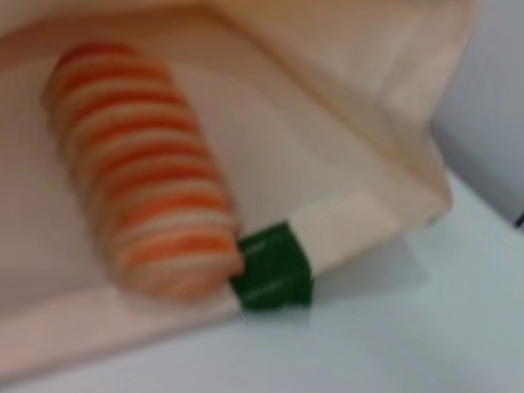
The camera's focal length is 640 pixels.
What gripper opening do I need for the green handle stub at [274, 267], in mm?
=> 32
How far is the bread at [142, 171] from me, looking through this camera, in mm?
=> 290
Along the viewing direction, how far away is the green handle stub at [274, 267], in mm?
=> 298
